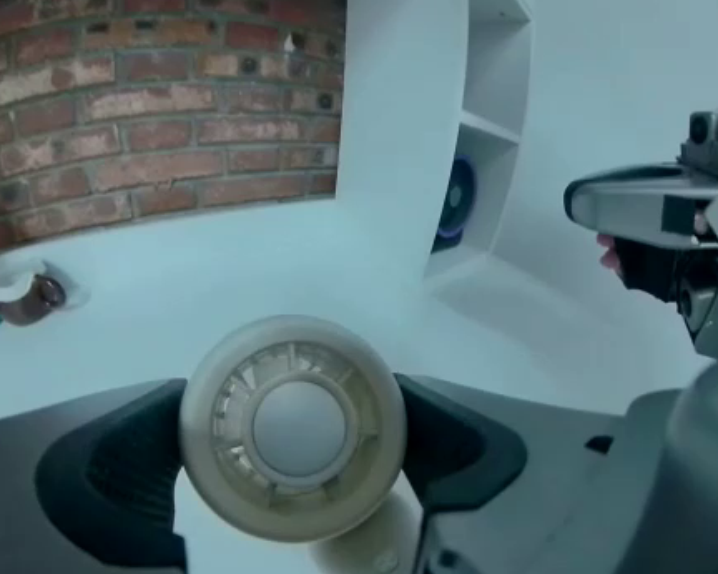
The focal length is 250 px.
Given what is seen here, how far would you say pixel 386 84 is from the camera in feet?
1.080

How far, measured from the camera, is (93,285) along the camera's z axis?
0.267 m

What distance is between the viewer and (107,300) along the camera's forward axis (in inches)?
10.12

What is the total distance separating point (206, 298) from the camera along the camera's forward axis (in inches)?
12.56

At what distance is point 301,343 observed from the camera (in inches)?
3.68

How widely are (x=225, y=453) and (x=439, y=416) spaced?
0.234 feet

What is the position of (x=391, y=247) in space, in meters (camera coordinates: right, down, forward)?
(0.057, -0.068, 0.441)

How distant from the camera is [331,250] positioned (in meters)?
0.501

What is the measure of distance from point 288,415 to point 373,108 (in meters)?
0.444

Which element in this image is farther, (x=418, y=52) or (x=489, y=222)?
(x=489, y=222)

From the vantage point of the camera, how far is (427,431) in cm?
8.9

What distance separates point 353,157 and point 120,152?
1.400ft

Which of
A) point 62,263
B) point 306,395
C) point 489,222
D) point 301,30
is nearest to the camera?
point 306,395

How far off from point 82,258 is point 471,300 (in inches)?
25.61

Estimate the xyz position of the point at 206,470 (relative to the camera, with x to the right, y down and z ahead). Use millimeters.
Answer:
(-43, 60, 61)

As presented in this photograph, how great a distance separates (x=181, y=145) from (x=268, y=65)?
232mm

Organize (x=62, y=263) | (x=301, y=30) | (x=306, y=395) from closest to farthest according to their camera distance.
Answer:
(x=306, y=395)
(x=62, y=263)
(x=301, y=30)

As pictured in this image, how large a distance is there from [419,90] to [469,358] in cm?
36.4

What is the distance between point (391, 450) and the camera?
0.090 m

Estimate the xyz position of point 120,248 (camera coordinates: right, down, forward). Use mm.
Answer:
(-372, -53, 281)

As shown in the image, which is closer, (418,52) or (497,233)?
(418,52)

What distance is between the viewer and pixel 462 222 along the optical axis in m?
0.520

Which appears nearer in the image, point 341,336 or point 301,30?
point 341,336
